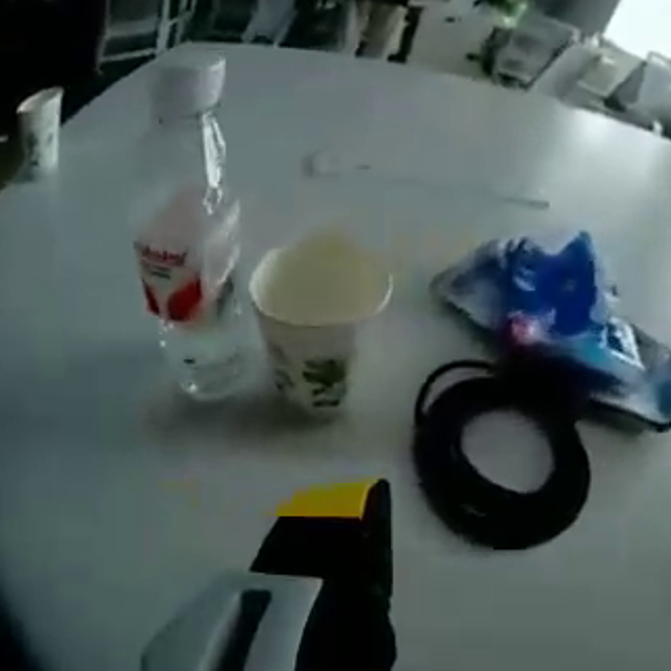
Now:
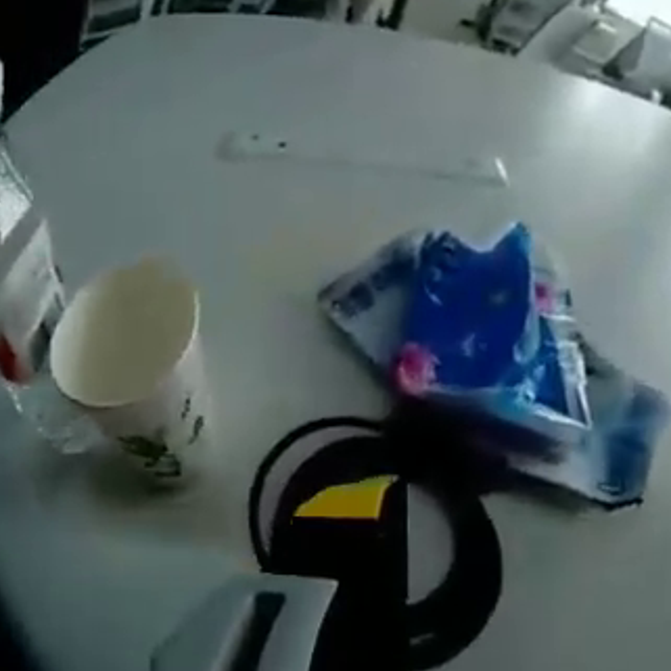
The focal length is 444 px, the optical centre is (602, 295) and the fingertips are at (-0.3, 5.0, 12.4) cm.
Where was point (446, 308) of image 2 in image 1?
[533, 292]
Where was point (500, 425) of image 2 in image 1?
[584, 368]
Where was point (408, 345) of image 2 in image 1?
[513, 313]
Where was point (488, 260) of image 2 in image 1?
[558, 259]
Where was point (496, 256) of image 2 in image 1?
[564, 256]
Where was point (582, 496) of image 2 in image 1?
[642, 419]
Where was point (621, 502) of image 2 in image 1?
out of view
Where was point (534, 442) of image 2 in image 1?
[607, 381]
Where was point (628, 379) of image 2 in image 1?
[664, 348]
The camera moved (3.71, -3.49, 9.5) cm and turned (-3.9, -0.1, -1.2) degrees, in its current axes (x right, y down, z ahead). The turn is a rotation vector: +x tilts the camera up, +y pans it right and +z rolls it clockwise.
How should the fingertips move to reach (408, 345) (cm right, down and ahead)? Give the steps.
Same point in image 1: (513, 313)
Lens distortion: too large to triangulate
Estimated depth: about 21.4 cm
Right of the camera: about -10.1 cm
Down from the camera: about 2.6 cm
From the fingertips = (right, down, depth) - fingertips = (-10.1, 2.6, 21.4) - (-0.3, 5.0, 12.4) = (-9.8, -2.4, 9.0) cm
Between the fingers? no
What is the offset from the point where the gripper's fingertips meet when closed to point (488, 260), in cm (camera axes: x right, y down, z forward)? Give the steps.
Same point in image 1: (558, 259)
Lens distortion: small
Without the rotation = (558, 259) rotated by (3.9, 0.1, 1.2) degrees = (560, 227)
Disparity in x = 560 - 488 = 72 px
Pixels from centre = 560 - 602 = -42 px
Depth = (focal length * move right - pixels from centre * move ahead) / disparity = (444 * 3.71 - (-42) * 9.5) / 72 = (1647.24 - (-399)) / 72 = 2046.24 / 72 = 28.4 cm
Right of the camera: about -7.6 cm
Down from the camera: about -2.3 cm
From the fingertips = (right, down, depth) - fingertips = (-7.6, -2.3, 28.4) - (-0.3, 5.0, 12.4) = (-7.3, -7.3, 16.0) cm
Between the fingers? no
